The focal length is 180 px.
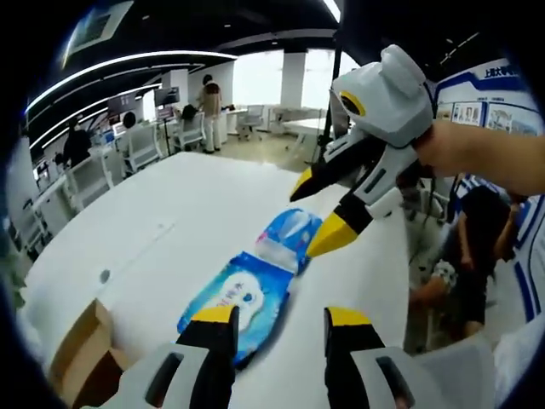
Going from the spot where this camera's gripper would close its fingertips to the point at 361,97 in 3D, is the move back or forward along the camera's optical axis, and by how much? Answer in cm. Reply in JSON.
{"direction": "back", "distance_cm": 2.3}

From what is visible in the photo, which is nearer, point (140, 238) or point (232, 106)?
point (140, 238)

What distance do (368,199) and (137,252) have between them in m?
0.470

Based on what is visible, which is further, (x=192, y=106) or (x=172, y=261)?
(x=192, y=106)

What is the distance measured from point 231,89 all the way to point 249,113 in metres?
1.310

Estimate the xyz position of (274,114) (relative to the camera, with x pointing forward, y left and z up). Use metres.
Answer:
(3.987, 0.172, 2.790)

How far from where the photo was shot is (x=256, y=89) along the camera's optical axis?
3.808m

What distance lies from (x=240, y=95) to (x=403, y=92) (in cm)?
544.3

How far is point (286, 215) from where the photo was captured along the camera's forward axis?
1.222 ft

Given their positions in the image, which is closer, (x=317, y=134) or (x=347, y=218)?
(x=347, y=218)

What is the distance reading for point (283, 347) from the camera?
22.2cm

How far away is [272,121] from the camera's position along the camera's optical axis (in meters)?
4.050

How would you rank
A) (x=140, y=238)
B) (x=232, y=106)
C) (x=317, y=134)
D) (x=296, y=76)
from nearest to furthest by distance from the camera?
(x=140, y=238)
(x=317, y=134)
(x=296, y=76)
(x=232, y=106)

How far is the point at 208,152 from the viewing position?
3.173 metres

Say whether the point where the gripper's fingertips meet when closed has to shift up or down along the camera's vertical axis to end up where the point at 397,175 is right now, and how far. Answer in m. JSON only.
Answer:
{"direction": "up", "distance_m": 0.089}

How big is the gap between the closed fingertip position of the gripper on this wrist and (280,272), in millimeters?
156

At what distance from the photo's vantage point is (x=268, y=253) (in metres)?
0.310

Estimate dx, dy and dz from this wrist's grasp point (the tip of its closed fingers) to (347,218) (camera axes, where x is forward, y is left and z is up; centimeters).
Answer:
(2.0, -5.8, 5.5)

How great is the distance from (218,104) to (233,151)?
1.030 metres

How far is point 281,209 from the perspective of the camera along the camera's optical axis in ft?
1.608

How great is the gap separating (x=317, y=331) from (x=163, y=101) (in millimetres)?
3671

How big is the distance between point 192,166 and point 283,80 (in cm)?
434.6

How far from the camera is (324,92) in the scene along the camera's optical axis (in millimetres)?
3332

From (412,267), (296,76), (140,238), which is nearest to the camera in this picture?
(140,238)

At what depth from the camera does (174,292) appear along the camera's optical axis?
27.3 cm

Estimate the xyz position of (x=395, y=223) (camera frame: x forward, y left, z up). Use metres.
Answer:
(0.472, -0.348, 0.001)

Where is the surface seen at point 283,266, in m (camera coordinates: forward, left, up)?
(0.311, -0.003, -0.074)
